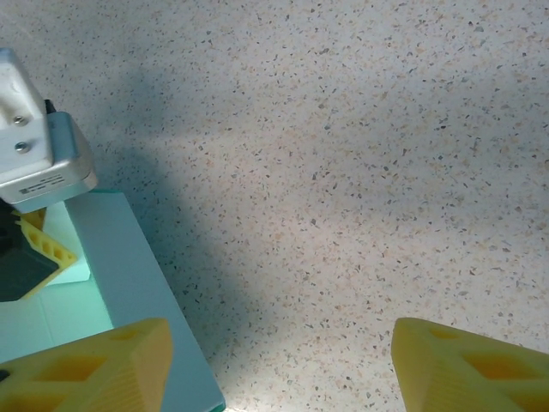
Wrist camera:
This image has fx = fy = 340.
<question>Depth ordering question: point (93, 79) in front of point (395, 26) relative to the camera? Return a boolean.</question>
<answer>False</answer>
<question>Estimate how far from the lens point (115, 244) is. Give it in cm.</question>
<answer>Approximately 19.8 cm.</answer>
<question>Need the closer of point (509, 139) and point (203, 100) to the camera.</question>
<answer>Point (509, 139).</answer>
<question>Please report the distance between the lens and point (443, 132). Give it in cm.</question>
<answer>Approximately 21.1 cm.</answer>
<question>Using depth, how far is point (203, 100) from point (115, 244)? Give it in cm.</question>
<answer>Approximately 14.2 cm.</answer>
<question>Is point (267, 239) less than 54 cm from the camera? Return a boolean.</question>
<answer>True</answer>
